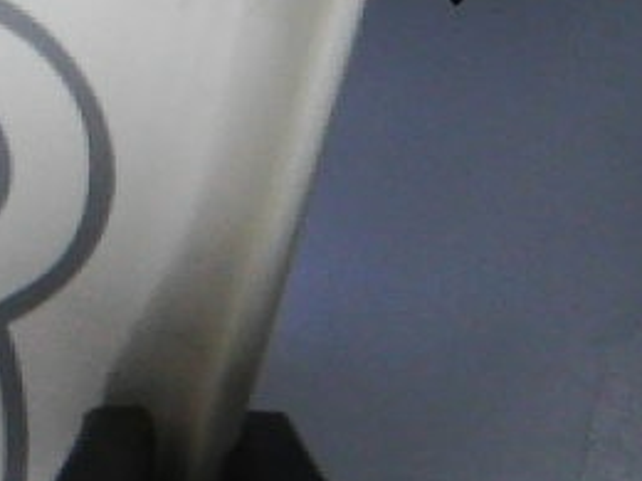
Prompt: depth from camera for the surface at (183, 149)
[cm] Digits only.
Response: 12.2

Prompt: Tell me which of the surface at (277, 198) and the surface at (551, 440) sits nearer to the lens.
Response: surface at (277, 198)

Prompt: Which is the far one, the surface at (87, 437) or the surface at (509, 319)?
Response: surface at (509, 319)

